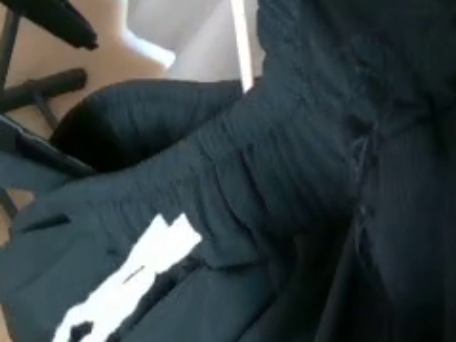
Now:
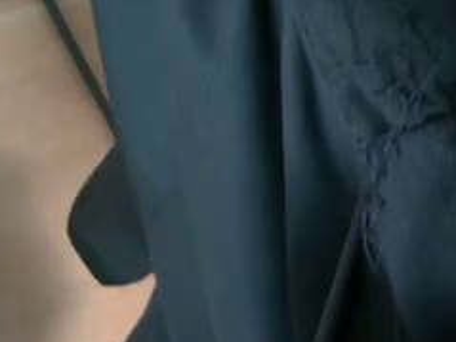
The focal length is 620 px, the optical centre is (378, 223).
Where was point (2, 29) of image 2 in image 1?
out of view
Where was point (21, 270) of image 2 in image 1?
out of view
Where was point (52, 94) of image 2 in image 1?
out of view
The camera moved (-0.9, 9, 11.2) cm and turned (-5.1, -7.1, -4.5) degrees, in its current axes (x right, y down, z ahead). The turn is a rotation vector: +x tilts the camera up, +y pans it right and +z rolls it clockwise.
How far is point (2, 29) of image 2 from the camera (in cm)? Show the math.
Match in image 1: out of view, so can't triangulate
Depth ≈ 108.4 cm
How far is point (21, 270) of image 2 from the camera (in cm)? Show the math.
Match in image 1: out of view, so can't triangulate
Depth ≈ 103.9 cm
